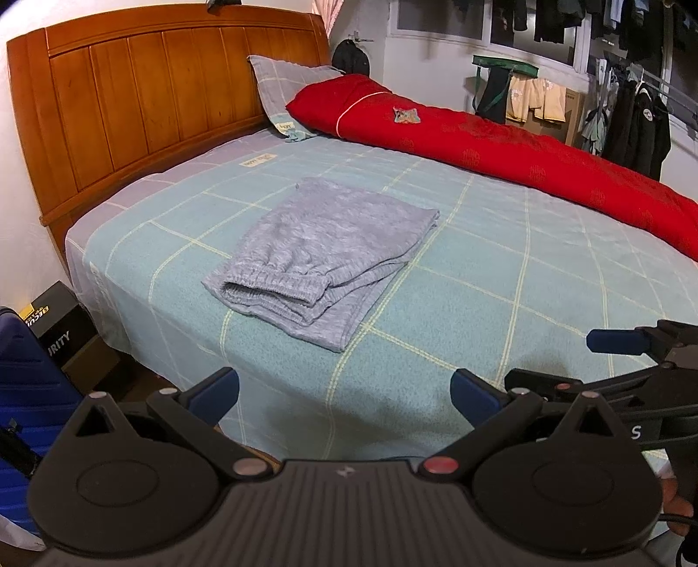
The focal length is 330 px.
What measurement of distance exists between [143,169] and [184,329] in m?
0.63

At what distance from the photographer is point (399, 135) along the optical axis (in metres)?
0.90

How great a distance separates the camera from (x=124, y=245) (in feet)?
1.61

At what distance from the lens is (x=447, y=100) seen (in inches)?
85.79

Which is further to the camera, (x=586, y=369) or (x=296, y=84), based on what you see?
(x=296, y=84)

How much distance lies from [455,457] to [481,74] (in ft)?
7.61

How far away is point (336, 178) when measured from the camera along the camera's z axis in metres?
0.71

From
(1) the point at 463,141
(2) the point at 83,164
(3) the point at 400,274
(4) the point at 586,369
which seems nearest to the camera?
(4) the point at 586,369

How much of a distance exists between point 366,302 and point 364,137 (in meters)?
0.77

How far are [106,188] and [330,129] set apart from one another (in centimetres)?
73.4

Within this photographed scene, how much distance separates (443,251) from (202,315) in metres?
0.37

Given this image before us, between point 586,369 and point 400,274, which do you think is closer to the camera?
point 586,369

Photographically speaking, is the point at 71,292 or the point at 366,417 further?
the point at 71,292

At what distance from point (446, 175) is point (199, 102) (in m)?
0.81

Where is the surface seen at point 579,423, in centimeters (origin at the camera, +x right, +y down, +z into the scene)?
(6.3, 3.5, 6.5)

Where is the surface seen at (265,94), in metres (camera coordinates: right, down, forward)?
(-0.295, -0.733, 1.001)

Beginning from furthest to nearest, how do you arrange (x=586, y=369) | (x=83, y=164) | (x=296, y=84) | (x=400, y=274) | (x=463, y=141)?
(x=296, y=84), (x=463, y=141), (x=83, y=164), (x=400, y=274), (x=586, y=369)

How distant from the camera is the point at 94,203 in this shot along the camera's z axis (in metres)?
0.63

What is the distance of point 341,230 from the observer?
0.46m

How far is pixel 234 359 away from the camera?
39.4 cm

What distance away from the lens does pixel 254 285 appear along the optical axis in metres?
0.36

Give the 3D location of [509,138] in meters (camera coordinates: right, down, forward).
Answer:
(0.524, -0.496, 0.853)

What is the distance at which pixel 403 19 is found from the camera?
1904 mm
